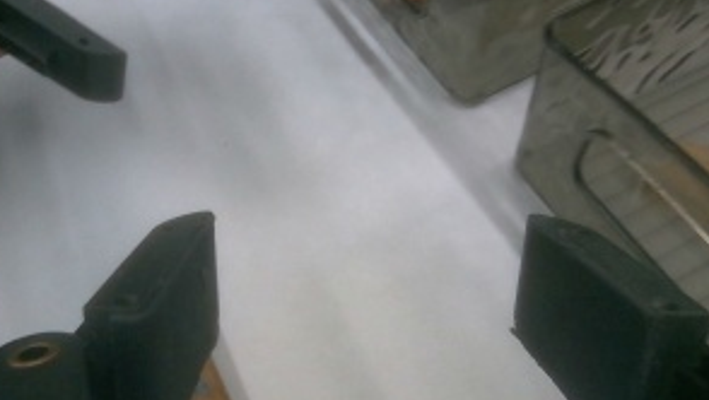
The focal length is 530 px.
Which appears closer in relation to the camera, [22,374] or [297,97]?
[22,374]

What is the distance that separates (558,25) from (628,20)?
38mm

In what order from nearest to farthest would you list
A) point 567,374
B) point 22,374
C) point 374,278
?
point 22,374, point 567,374, point 374,278

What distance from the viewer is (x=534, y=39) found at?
0.244 metres

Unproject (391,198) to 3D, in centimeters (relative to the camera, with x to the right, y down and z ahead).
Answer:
(1.7, 0.0, 24.0)

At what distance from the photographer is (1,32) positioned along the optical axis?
0.148 m

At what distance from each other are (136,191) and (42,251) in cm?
5.2

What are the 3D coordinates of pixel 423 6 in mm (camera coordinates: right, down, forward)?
(32, -92, 252)

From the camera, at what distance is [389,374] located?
0.656 feet

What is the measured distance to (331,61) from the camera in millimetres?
288

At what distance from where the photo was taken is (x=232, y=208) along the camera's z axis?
24.5 cm

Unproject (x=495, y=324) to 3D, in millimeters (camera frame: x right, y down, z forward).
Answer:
(55, 48, 207)

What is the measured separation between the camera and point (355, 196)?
242mm

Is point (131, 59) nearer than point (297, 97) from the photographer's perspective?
No

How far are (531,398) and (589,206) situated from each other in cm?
7.4

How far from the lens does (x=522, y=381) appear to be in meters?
0.195

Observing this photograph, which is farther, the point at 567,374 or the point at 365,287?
the point at 365,287

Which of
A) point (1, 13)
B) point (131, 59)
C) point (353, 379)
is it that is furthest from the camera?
point (131, 59)

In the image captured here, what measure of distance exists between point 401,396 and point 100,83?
0.150 m

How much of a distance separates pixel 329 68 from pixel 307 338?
148 millimetres

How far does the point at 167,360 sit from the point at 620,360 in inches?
2.43

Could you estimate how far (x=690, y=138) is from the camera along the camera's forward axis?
24.0 cm

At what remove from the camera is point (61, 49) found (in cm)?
14.9
